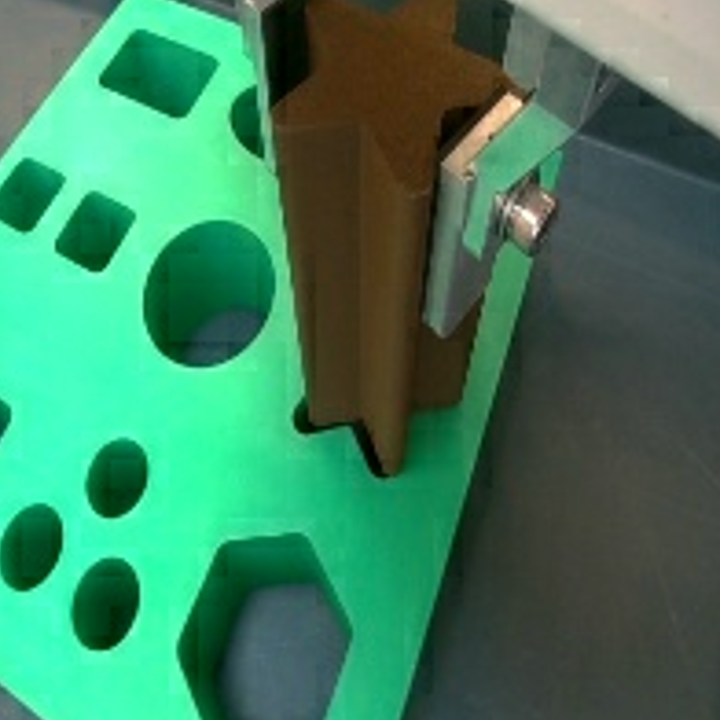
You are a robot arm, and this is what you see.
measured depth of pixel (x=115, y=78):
282 mm.
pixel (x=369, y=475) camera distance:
195 mm.
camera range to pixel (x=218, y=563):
189 mm.
